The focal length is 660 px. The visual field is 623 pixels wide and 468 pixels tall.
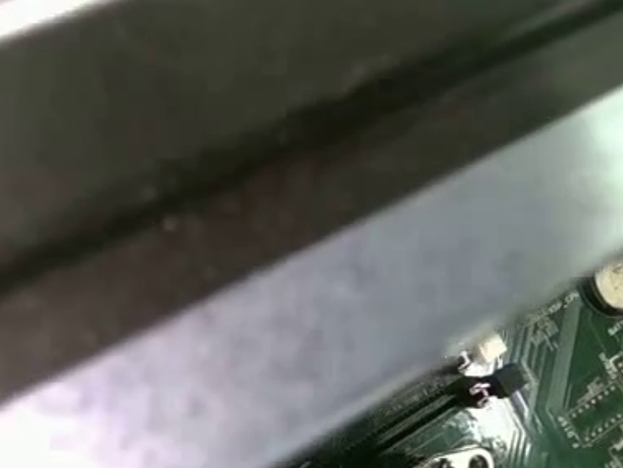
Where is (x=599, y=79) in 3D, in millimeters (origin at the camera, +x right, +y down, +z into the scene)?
(14, -7, 30)

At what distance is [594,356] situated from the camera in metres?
0.188

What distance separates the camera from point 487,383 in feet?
0.546

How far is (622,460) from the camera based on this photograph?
183 millimetres

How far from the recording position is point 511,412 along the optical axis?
0.590ft

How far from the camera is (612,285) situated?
187 millimetres

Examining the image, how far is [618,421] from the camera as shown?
0.607 feet

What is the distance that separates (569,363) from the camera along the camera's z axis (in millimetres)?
186

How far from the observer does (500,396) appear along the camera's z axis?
16.5cm

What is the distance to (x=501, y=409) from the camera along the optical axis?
0.179m

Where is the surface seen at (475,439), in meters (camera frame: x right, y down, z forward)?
(0.045, 0.056, 0.176)
